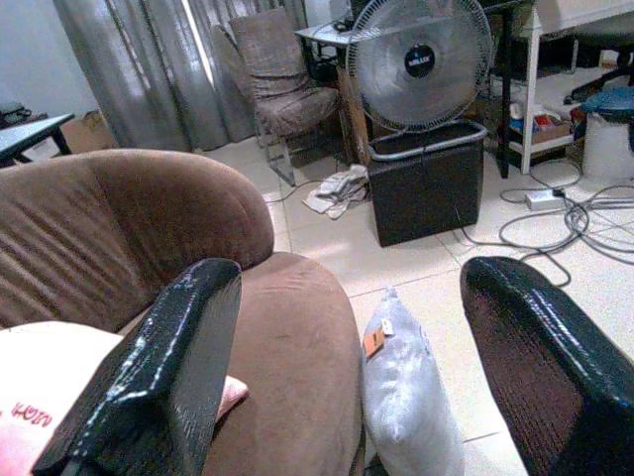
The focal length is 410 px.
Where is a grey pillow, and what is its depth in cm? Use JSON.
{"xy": [409, 397], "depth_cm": 55.0}
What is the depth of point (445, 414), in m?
0.60
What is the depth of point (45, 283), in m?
0.73
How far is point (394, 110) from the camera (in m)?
1.31
